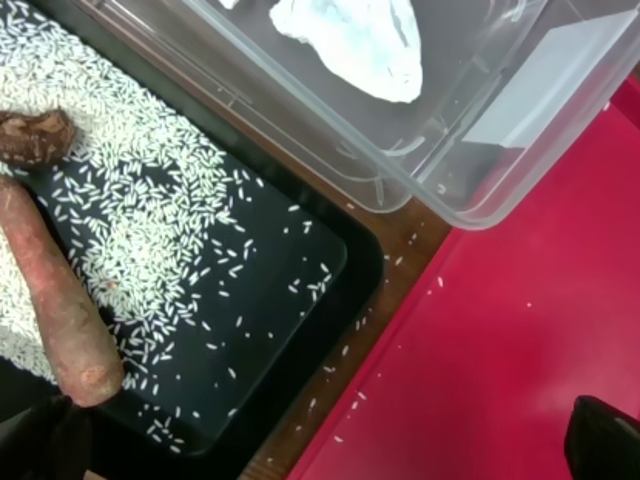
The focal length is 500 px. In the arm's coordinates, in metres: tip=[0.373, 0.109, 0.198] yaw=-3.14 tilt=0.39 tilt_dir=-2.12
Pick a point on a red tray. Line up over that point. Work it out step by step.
Red tray: pixel (574, 306)
Where the gripper would land: (252, 259)
Gap right in the image ≈ 0.223 m
Gap up in the image ≈ -0.038 m
Image right, in the arm's axes = (cos(yaw), sin(yaw)) = (cos(-3.14), sin(-3.14)) = (-1.000, -0.002)
Image up, in the arm's axes = (-sin(yaw), cos(yaw)) = (0.002, -1.000)
Move = gap right · image right + gap up · image up = 0.223 · (-1.000, -0.002) + (-0.038) · (0.002, -1.000) = (-0.223, 0.038) m
Goal = tip + move = (0.373, 0.109) + (-0.223, 0.038) = (0.150, 0.147) m
Length of the move = √((-0.223)² + 0.038²) = 0.226 m
Lined up before the move (within 0.02 m)? 0.226 ≥ 0.02, so no
